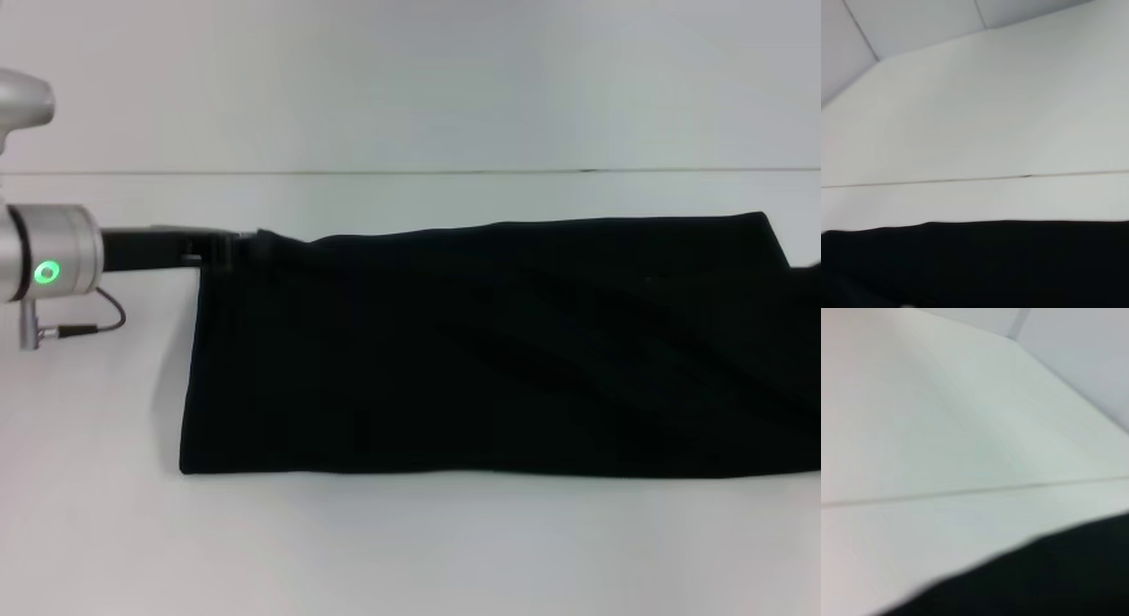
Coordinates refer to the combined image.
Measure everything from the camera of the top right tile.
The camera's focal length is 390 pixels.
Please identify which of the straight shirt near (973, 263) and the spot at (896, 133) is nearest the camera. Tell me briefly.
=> the straight shirt near (973, 263)
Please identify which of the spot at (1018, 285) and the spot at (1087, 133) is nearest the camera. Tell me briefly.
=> the spot at (1018, 285)
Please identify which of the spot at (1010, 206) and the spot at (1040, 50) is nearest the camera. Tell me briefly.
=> the spot at (1010, 206)
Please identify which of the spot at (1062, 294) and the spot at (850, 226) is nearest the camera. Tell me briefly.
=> the spot at (1062, 294)
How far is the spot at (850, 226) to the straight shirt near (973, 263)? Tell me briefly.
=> 22.5 cm or so.
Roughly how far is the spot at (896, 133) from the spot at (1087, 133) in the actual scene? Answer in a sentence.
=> They're about 37.5 cm apart.
